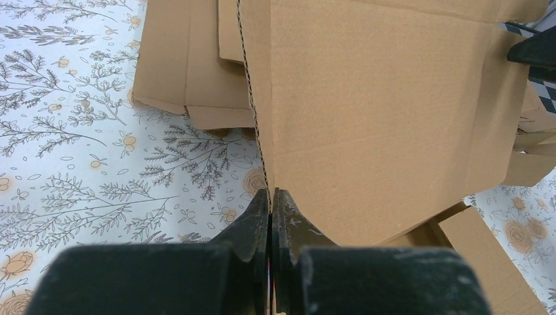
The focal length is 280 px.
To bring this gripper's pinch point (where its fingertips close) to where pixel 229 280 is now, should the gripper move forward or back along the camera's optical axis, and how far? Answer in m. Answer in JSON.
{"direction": "back", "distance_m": 0.113}

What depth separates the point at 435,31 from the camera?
0.703ft

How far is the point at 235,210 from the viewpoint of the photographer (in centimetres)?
31.1

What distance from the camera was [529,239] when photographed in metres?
0.39

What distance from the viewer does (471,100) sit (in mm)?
261

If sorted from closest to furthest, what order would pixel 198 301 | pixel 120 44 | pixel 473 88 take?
1. pixel 198 301
2. pixel 473 88
3. pixel 120 44

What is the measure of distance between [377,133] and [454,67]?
100 mm

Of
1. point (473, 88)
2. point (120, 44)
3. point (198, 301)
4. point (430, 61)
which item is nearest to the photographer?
point (198, 301)

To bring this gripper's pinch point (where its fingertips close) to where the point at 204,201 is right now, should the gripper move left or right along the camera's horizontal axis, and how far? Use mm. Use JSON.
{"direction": "left", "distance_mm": 80}

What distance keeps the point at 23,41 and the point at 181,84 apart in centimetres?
19.9

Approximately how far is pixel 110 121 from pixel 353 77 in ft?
0.93

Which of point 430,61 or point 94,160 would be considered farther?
point 94,160

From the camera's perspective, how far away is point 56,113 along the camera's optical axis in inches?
12.38

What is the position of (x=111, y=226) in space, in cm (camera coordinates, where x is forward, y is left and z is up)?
(27.5, 16.6, -6.5)

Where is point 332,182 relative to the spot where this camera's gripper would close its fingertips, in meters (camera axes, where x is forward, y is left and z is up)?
(0.044, -0.039, 0.004)

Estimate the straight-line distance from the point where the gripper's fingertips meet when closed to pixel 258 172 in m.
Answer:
0.19

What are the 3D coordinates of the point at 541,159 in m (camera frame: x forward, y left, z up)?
(0.358, -0.337, 0.002)

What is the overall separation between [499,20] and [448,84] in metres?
0.08

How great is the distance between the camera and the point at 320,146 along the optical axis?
182 mm

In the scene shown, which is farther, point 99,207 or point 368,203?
point 99,207

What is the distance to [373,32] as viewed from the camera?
0.604 ft

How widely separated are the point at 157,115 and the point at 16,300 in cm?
21.6

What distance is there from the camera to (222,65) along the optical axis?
15.43 inches

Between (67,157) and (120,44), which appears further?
(120,44)

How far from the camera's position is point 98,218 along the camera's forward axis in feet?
0.91

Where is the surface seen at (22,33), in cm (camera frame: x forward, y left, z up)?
(35.1, 32.2, 15.9)

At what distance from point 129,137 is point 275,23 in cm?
24.7
